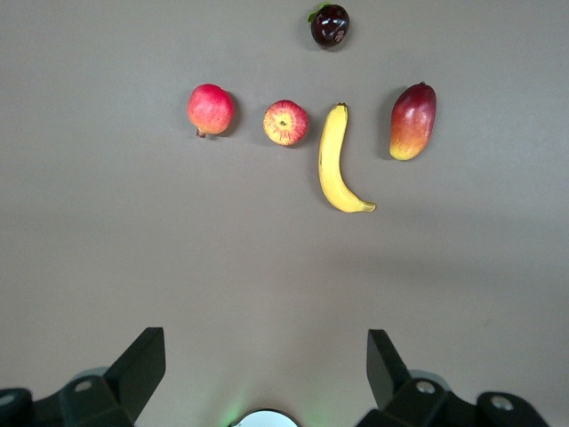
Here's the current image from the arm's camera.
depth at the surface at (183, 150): 63.4 centimeters
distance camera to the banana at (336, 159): 58.1 centimeters
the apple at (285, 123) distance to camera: 54.8 centimeters
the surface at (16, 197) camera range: 67.9 centimeters
